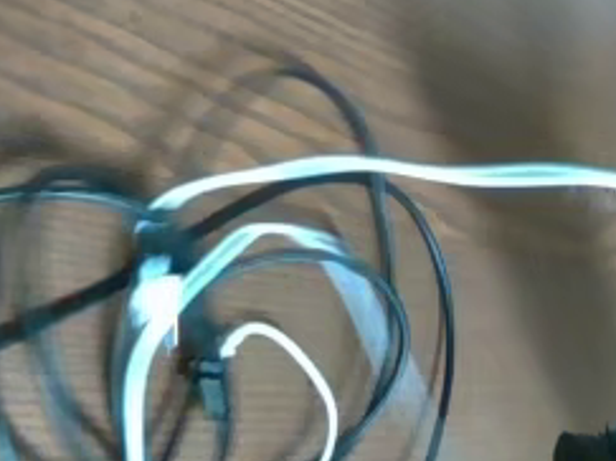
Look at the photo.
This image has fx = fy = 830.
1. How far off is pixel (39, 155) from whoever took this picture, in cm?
approximately 27.6 centimeters
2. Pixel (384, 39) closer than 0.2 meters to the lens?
no
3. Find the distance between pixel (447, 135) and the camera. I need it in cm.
approximately 45.1 centimeters
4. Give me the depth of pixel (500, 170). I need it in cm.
approximately 48.8 centimeters
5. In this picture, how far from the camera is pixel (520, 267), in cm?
approximately 50.3 centimeters
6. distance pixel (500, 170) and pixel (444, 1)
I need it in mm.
approximately 104 millimeters
